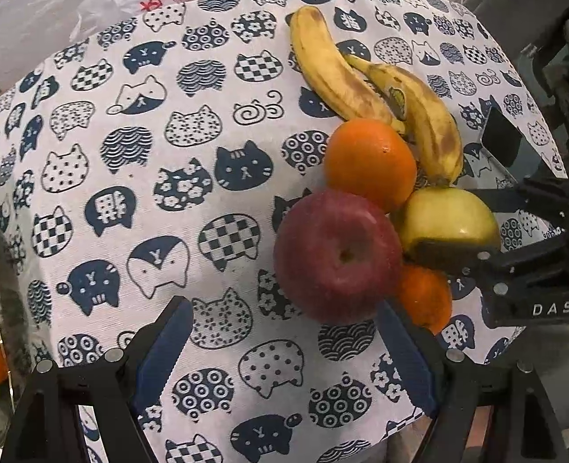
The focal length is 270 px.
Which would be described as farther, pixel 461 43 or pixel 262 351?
pixel 461 43

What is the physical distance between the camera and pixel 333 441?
137 millimetres

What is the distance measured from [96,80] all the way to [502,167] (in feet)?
1.319

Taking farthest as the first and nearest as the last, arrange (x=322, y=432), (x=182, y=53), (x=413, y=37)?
1. (x=413, y=37)
2. (x=182, y=53)
3. (x=322, y=432)

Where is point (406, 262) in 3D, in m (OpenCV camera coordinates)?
(0.077, 0.020, 0.159)

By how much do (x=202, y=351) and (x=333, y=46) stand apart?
0.789 feet

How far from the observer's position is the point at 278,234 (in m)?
0.138

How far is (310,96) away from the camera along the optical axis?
8.03 inches

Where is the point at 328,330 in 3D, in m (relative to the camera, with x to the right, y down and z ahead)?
(0.029, 0.065, 0.169)

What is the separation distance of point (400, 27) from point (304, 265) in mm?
290

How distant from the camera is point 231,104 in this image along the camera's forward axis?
0.625 ft

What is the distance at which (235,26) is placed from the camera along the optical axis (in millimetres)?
192

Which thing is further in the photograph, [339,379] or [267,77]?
[267,77]

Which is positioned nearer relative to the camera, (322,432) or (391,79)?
(322,432)

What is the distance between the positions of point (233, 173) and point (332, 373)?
15.0 cm

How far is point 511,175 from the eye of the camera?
21.5cm

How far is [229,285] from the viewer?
0.550 feet

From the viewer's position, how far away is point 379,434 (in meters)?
0.137

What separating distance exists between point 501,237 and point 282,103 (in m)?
0.239

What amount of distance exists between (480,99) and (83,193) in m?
0.405

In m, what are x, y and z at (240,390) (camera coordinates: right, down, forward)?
(-0.028, 0.101, 0.151)

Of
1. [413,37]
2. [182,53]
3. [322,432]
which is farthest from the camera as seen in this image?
[413,37]

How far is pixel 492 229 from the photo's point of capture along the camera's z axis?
5.48 inches
